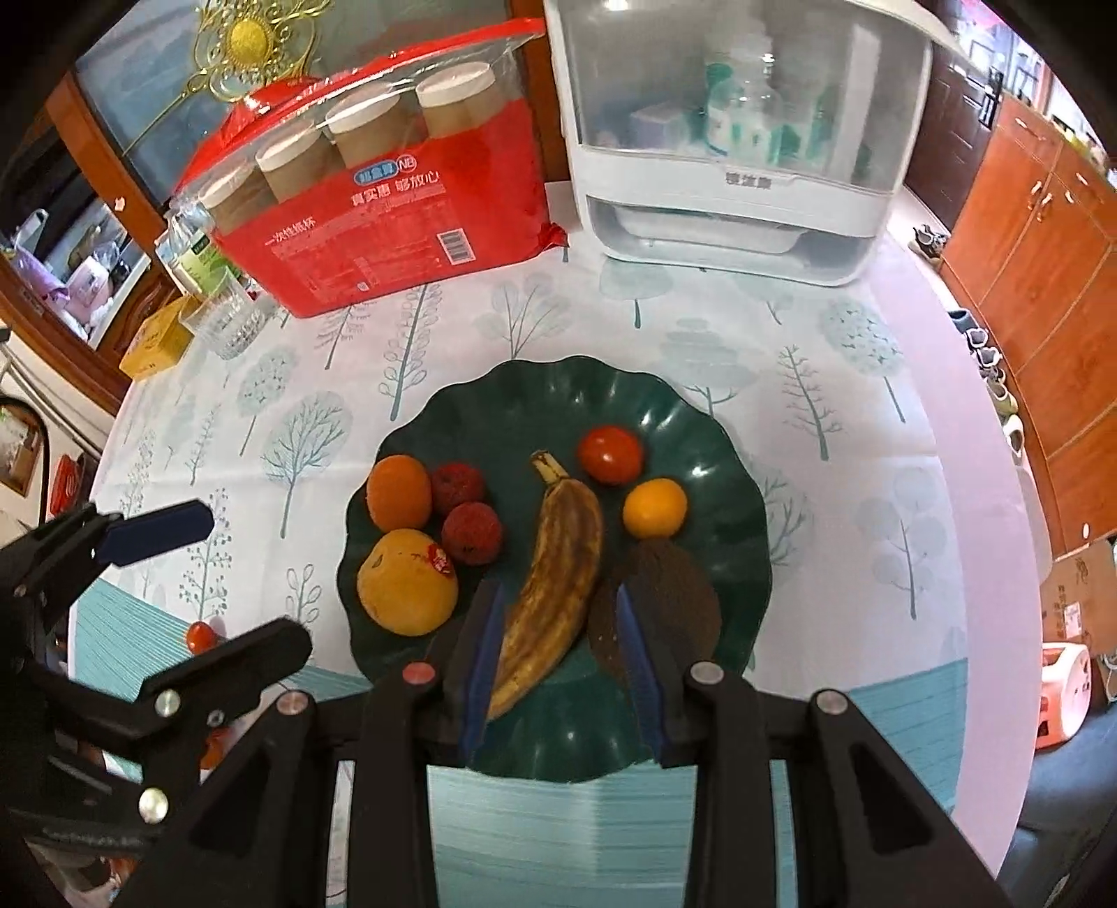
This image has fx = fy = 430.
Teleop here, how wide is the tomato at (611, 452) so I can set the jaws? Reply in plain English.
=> Looks like 3.6 centimeters.
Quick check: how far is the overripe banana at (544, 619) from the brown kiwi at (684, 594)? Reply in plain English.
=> That's roughly 6.4 centimeters.
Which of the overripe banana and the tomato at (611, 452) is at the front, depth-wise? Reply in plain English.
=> The overripe banana is the nearer one.
